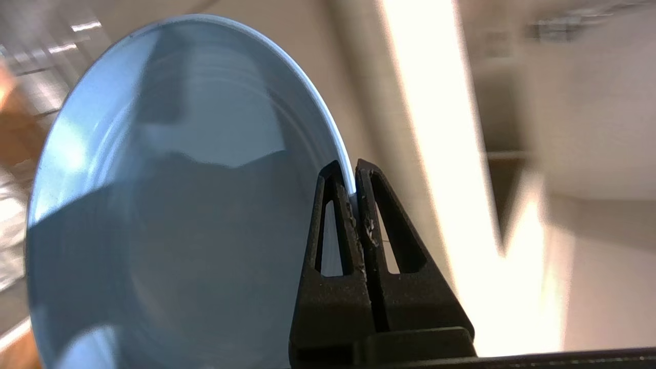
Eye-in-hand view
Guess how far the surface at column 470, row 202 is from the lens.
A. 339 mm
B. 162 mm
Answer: A
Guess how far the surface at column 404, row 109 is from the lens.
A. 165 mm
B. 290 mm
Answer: B
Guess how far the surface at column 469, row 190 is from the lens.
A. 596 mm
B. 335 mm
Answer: B
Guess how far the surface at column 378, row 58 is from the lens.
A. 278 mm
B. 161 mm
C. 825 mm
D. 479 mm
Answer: A
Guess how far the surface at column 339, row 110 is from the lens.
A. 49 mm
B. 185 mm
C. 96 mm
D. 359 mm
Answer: D
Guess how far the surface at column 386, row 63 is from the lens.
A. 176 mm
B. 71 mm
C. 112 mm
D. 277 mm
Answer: D
